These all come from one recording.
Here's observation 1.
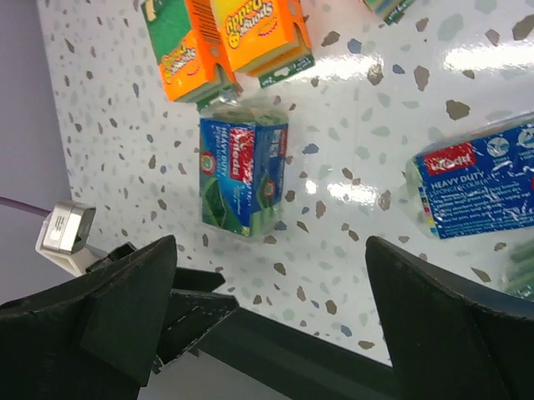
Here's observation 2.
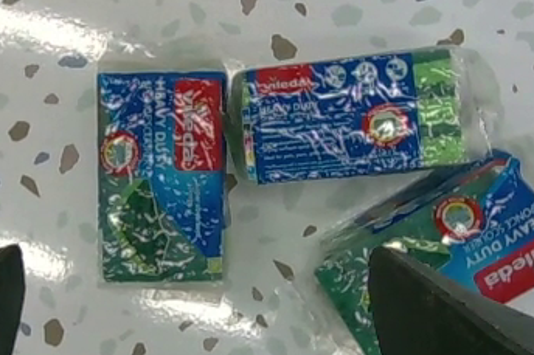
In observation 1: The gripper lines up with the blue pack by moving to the right.
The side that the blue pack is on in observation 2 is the left.
